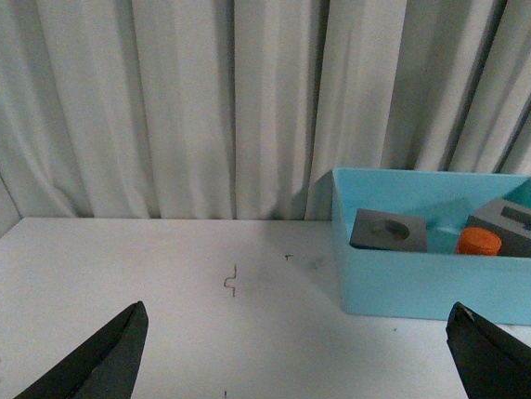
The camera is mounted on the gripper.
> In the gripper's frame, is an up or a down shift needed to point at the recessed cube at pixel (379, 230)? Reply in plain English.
To aim directly at the recessed cube at pixel (379, 230), the end effector must shift, in its own frame, down.
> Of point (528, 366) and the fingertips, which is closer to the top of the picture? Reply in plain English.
The fingertips are nearer the top of the picture than point (528, 366).
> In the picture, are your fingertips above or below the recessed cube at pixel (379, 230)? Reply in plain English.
The fingertips appear below the recessed cube at pixel (379, 230) in the picture.
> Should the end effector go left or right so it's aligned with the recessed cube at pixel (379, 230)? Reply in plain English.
The side of the gripper that the recessed cube at pixel (379, 230) is on is the right.
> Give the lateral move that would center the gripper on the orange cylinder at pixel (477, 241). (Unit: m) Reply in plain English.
The side-to-side move that centers the gripper on the orange cylinder at pixel (477, 241) is 0.269 m right.
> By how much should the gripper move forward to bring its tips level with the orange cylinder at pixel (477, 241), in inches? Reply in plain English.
Looking down the gripper's axis, the fingertips are behind the orange cylinder at pixel (477, 241) by 12.3 in.
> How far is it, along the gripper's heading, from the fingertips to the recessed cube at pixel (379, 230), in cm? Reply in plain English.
To be level with the recessed cube at pixel (379, 230), the gripper must still advance 34.0 cm.
